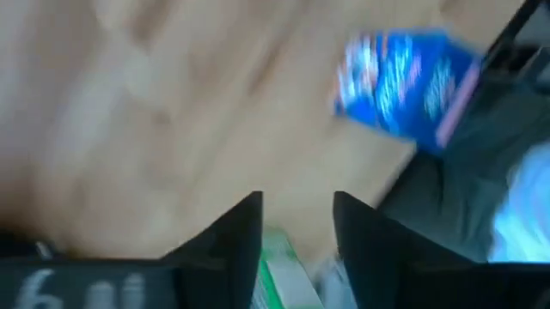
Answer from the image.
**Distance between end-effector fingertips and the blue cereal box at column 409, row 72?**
Distance is 13.9 centimetres.

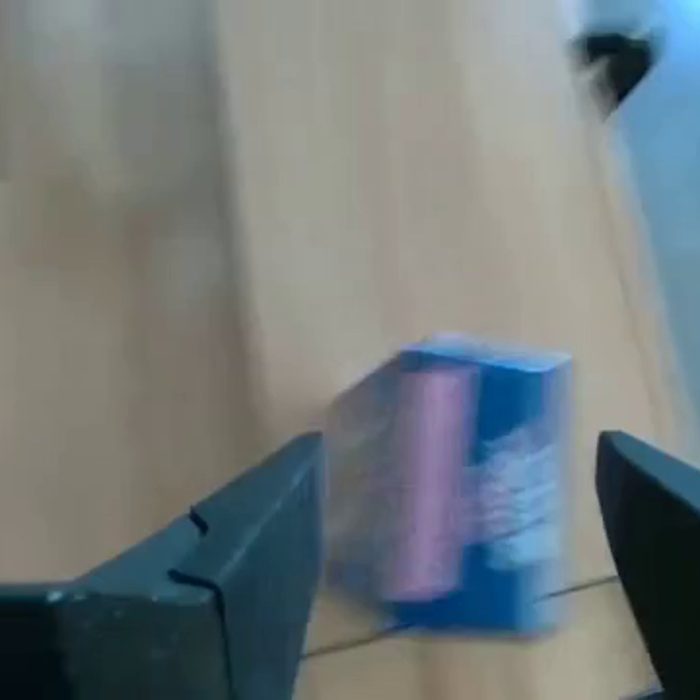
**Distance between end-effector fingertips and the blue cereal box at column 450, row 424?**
Distance is 4.8 centimetres.

